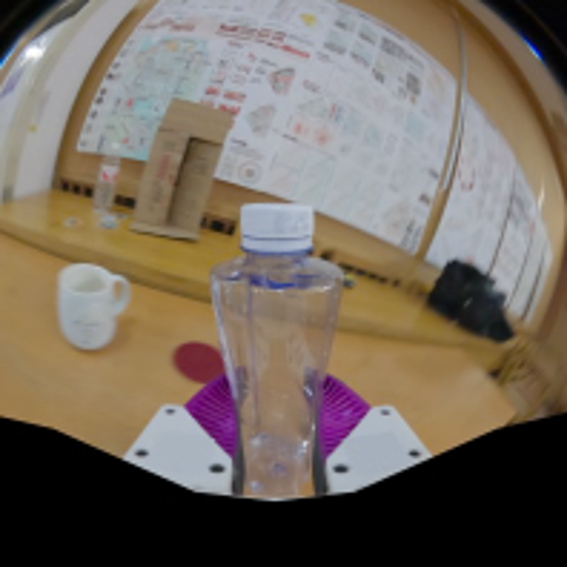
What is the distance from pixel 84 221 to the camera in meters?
0.509

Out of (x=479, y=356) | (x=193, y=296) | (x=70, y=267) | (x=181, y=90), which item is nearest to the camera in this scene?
(x=70, y=267)

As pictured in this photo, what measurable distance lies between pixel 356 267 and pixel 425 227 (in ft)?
1.478

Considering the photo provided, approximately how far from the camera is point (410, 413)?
0.392m

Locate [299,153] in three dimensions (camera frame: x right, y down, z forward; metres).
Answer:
(0.064, -0.498, 0.868)

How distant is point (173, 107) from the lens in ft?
1.776

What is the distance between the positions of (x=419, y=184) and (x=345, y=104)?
0.526 meters

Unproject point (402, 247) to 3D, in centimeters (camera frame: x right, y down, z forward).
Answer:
(59.4, -17.3, 114.3)

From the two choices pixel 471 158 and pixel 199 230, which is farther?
pixel 471 158

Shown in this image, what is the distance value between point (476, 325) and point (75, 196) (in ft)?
6.060

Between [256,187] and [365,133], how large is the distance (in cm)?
52.4

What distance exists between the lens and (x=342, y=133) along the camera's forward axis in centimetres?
86.2

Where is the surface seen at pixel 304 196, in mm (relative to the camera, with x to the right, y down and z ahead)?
(86, -343, 945)

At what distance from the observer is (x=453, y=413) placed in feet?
1.356

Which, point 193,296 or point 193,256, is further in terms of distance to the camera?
point 193,256

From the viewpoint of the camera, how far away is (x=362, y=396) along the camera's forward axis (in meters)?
0.409

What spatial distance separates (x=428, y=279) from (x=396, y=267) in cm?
27.7

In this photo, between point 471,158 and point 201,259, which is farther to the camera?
point 471,158

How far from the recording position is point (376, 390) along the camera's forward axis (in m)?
0.437

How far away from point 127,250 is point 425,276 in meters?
1.391

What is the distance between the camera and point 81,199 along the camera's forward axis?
668 mm

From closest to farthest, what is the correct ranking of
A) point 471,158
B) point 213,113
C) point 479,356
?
1. point 213,113
2. point 479,356
3. point 471,158

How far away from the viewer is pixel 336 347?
54.4cm
